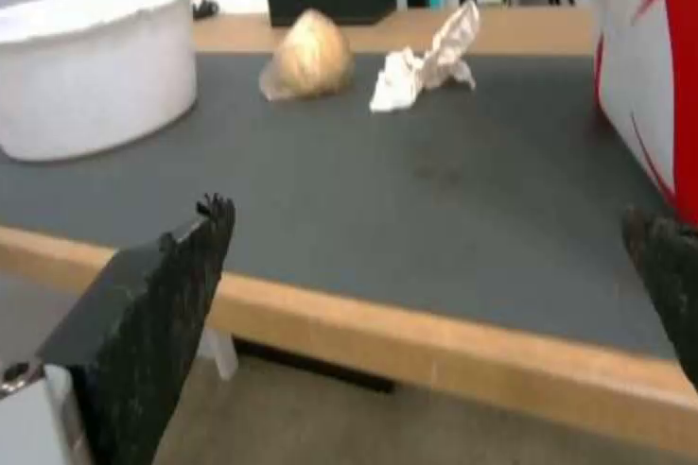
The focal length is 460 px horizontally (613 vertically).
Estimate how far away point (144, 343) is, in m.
0.082
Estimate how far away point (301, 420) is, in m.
1.197
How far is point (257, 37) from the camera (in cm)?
78.2
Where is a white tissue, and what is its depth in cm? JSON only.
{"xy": [406, 75], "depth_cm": 46.8}
